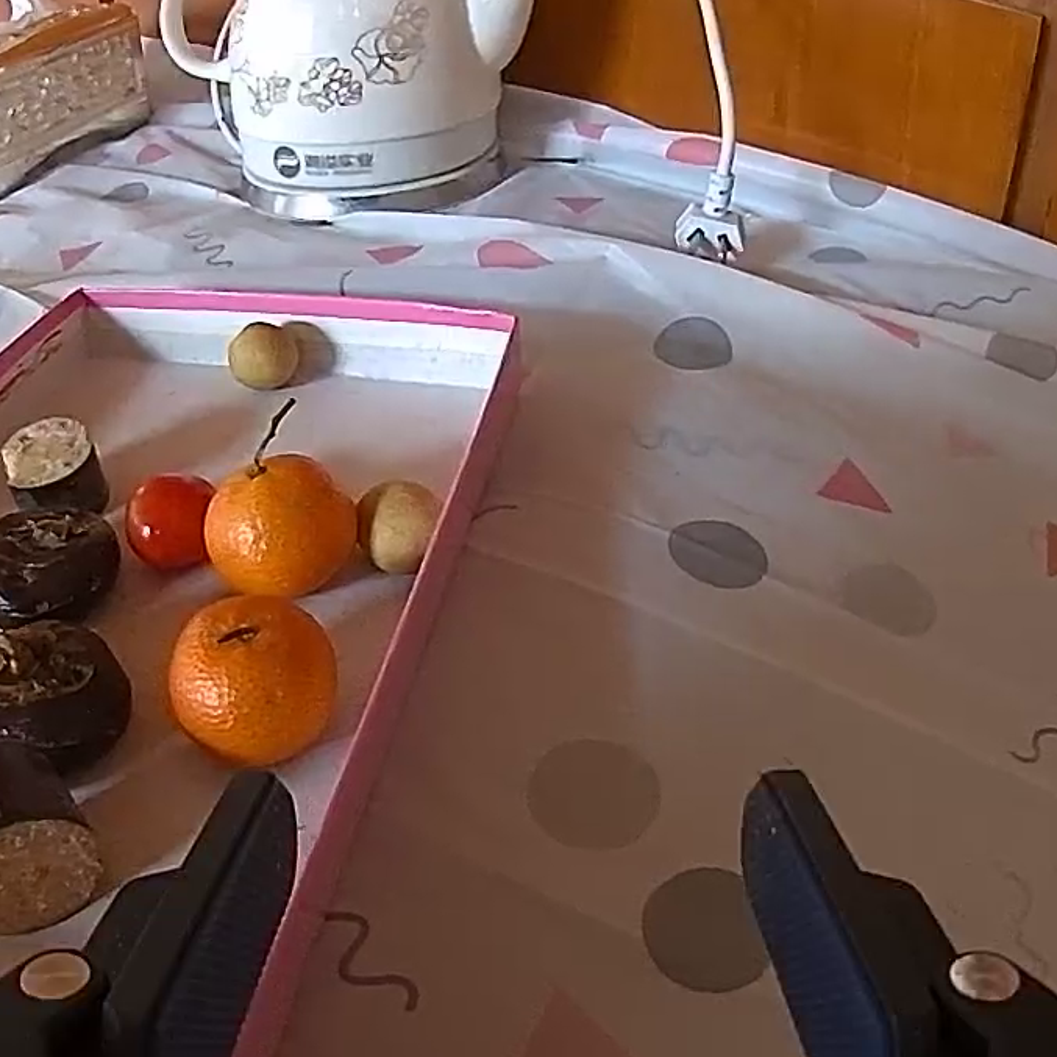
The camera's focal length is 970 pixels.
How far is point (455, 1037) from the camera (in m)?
0.168
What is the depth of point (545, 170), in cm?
52.0
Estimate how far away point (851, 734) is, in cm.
23.0
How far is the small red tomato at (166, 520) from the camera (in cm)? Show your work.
True size ≈ 2.7 cm
Edge pixels: (162, 571), (170, 473)
Apparent size = √((170 - 162)² + (571 - 473)²) = 98 px
Depth = focal length × true size / apparent size = 970 × 2.7 / 98 = 26.7 cm
